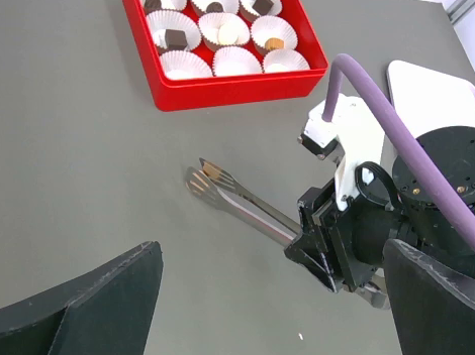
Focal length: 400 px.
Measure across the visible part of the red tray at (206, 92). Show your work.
Real size ≈ 26.0 cm
Edges: (134, 36), (307, 17)
Size in the image = √((307 - 134)² + (36 - 17)²) = 174 px
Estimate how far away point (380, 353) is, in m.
0.508
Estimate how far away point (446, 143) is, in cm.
22.0
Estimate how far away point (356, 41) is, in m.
0.714
